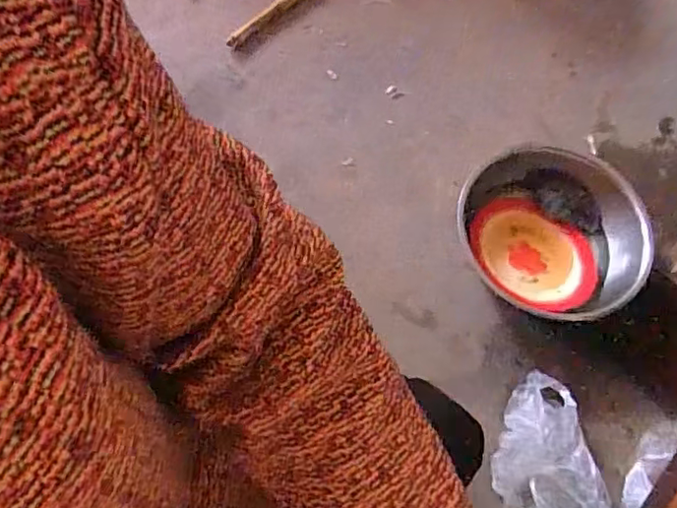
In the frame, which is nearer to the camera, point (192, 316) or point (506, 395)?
point (192, 316)

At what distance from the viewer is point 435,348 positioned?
1.05 m

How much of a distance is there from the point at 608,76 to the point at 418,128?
0.43 meters

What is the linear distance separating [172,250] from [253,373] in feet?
0.29

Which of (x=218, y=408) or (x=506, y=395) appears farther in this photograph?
(x=506, y=395)

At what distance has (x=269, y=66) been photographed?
118.7cm

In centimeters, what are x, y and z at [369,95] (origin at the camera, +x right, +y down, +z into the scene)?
(6.2, -31.8, 118.0)

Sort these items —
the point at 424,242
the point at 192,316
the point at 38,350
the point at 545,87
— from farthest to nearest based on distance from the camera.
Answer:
the point at 545,87
the point at 424,242
the point at 192,316
the point at 38,350

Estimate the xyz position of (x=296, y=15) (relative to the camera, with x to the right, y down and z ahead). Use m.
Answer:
(-0.088, -0.504, 1.228)

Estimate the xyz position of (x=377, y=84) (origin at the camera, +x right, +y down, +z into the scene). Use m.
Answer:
(0.078, -0.343, 1.184)

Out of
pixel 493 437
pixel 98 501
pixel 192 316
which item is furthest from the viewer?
pixel 493 437

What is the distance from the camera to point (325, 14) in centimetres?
123.0

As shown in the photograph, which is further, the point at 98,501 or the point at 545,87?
the point at 545,87

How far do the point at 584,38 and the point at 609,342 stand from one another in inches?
25.92

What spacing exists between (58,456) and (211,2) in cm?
121.8

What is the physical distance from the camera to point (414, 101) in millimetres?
1183

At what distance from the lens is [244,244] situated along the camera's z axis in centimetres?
27.7

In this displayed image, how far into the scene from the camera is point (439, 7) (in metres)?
1.25

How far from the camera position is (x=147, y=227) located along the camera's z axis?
0.630 feet

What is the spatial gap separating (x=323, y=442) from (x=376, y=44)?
105.2cm

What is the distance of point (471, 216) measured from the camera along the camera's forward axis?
3.607 feet

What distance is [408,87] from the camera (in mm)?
1184
